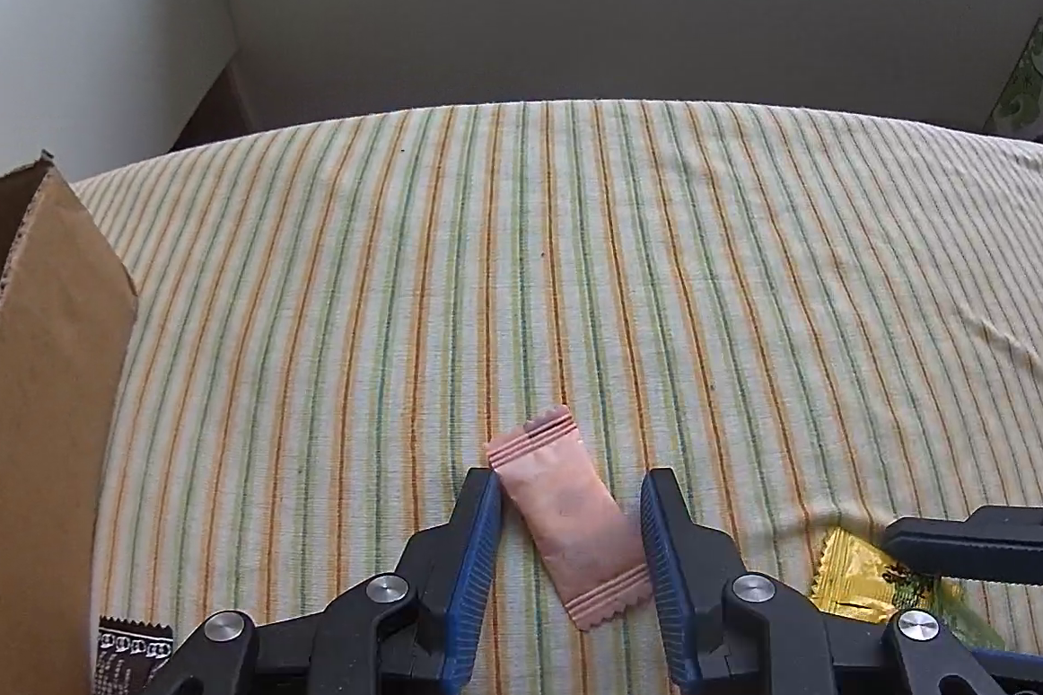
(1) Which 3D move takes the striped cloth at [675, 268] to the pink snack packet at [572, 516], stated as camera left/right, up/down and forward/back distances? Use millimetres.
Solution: 31 mm left, then 61 mm down, then 41 mm back
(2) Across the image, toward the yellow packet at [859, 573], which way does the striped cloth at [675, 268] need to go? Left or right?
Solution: right
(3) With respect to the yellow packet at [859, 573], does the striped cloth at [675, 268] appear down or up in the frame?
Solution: up
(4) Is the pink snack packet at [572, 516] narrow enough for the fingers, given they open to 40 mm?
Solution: yes
